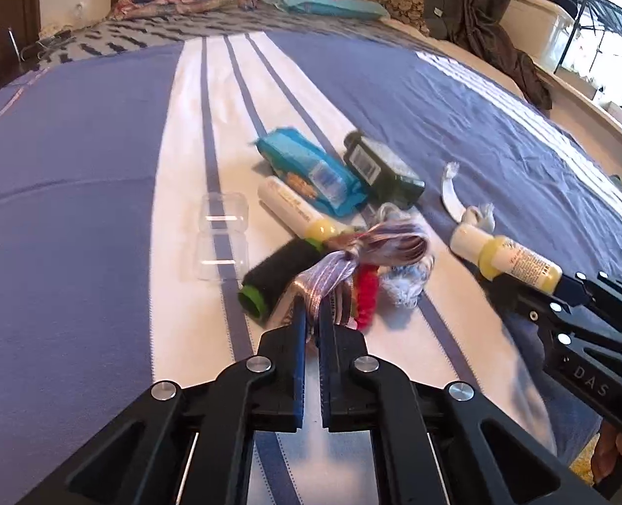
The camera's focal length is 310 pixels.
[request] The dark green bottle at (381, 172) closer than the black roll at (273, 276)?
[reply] Nope
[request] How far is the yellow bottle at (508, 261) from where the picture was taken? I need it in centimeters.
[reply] Approximately 16 centimeters
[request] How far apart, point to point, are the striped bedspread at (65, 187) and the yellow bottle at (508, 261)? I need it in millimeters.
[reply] Approximately 347 millimeters
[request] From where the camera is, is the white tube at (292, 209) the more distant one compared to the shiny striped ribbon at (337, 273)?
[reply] Yep
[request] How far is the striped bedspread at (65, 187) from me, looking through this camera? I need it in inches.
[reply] Approximately 8 inches
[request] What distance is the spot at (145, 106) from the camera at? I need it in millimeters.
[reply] Approximately 306 millimeters
